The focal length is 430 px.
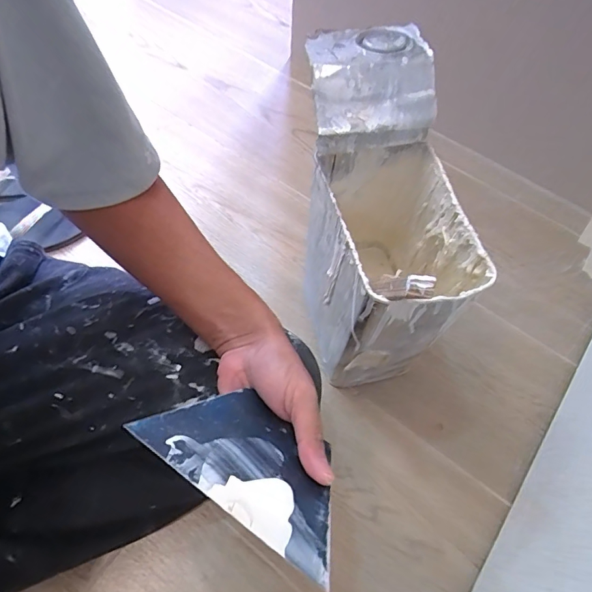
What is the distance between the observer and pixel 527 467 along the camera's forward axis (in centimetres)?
47.7

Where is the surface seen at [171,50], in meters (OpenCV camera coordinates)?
(-0.216, -0.425, 0.741)

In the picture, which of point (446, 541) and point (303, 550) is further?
point (446, 541)

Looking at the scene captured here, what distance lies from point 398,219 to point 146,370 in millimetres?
294

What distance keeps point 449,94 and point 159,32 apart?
50.6 centimetres

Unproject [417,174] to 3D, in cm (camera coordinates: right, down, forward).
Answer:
(11.2, -11.2, 39.6)

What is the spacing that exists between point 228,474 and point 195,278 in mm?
161

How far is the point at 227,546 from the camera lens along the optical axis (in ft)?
1.479

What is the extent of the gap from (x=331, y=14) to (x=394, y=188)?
0.281 meters

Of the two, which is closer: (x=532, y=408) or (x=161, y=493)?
(x=161, y=493)

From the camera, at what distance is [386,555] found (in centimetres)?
44.5

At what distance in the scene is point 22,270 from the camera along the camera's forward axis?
0.412 metres

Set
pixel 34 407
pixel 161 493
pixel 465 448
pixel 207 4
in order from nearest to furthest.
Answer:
1. pixel 34 407
2. pixel 161 493
3. pixel 465 448
4. pixel 207 4

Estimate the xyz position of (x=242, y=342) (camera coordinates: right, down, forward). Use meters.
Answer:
(-0.045, 0.039, 0.356)

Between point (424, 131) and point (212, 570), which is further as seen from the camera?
point (212, 570)

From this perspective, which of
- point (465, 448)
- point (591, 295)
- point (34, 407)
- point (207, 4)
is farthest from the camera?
point (207, 4)

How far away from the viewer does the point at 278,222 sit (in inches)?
24.33

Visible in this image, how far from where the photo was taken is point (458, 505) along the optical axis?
46.2 centimetres

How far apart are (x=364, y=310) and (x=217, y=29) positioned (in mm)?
700

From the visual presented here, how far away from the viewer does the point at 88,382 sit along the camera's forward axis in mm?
366

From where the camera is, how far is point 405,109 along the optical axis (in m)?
0.344

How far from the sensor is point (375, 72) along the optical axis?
1.106 feet

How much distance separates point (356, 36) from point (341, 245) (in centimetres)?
17.3
